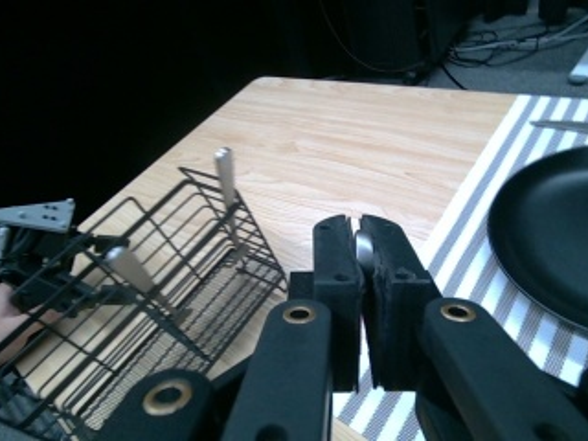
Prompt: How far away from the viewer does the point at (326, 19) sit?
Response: 1.669 m, roughly.

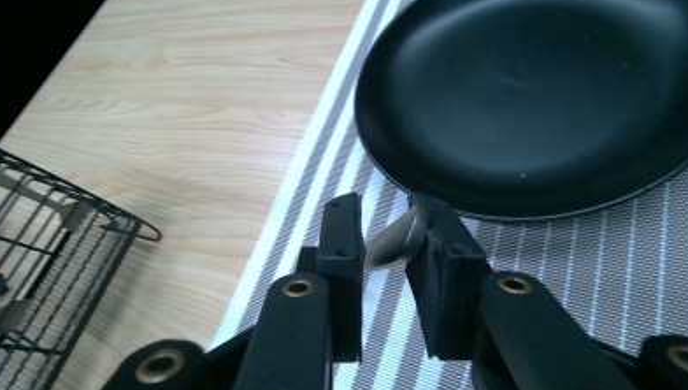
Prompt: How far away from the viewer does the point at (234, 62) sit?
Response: 0.400 m, roughly.

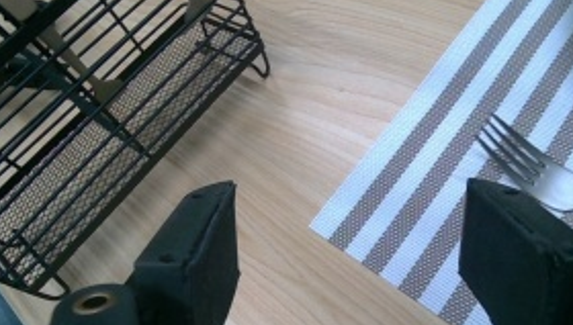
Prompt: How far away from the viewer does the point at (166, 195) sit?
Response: 0.289 m, roughly.

